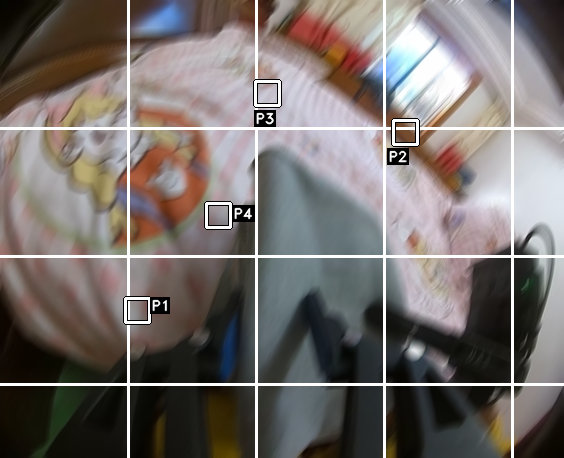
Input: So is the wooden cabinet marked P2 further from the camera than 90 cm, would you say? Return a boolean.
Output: True
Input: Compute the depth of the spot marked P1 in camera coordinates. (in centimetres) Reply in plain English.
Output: The photo places the spot marked P1 at a depth of 12.7 cm.
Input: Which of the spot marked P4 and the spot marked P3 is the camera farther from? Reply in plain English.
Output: Of the spot marked P4 and the spot marked P3, the one sitting further away is the spot marked P3.
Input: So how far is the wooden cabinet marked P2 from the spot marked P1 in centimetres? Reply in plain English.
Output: The straight-line distance between the wooden cabinet marked P2 and the spot marked P1 is 268.1 cm.
